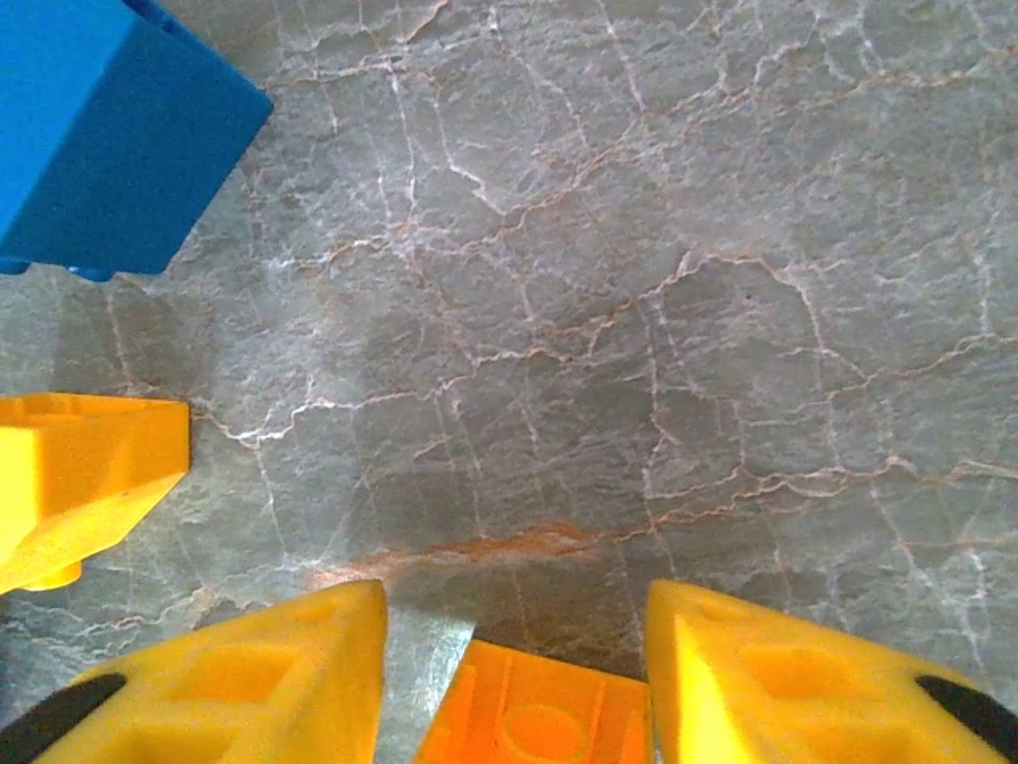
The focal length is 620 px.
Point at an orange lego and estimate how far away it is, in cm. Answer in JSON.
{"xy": [549, 721], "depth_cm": 8.7}
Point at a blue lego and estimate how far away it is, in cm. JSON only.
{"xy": [102, 134], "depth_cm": 8.4}
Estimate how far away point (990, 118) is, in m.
0.089
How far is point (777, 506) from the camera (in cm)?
9.8
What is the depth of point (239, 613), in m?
0.117
